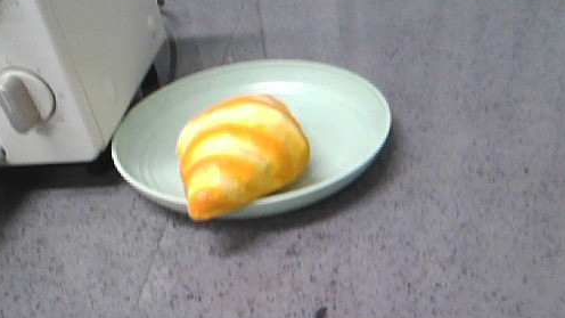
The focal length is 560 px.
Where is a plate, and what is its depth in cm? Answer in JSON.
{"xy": [342, 112], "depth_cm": 43.0}
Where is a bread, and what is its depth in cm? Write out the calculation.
Position in the image: (243, 148)
Opposite edges: (181, 178), (297, 123)
Span in the image = √((297 − 181)² + (178 − 123)²) = 128 px
Real span ≈ 7.7 cm
Distance from the camera = focal length × real span ÷ span in the image = 560 × 7.7 ÷ 128 = 33.7 cm
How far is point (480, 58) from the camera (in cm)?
50.1
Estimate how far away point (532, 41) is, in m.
0.516
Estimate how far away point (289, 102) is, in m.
0.453
